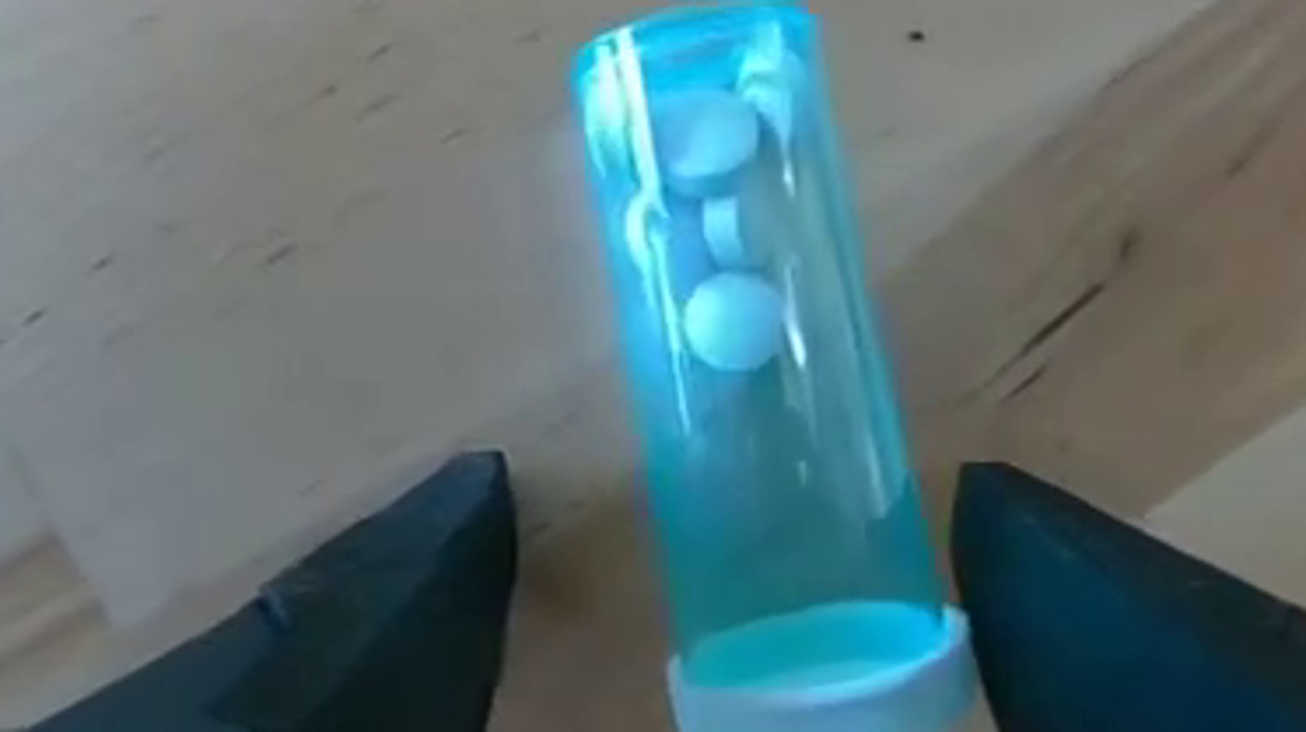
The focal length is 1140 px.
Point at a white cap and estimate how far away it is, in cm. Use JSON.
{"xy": [807, 723], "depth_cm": 9.3}
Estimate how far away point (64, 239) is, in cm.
10.4
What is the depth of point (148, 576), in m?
0.10
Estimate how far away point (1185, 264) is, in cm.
12.3
